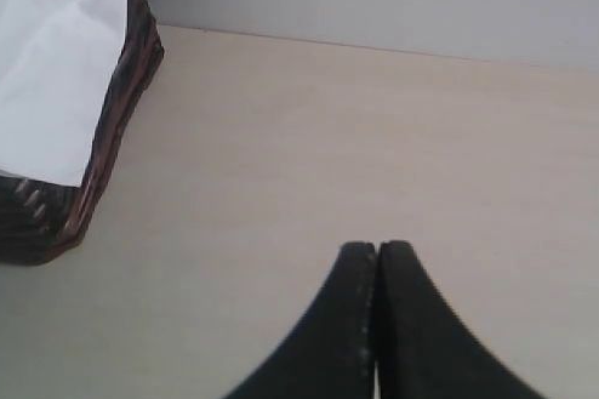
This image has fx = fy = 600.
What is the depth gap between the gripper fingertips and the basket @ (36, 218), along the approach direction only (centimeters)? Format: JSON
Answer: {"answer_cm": 22.2}
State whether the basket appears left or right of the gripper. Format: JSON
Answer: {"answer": "left"}
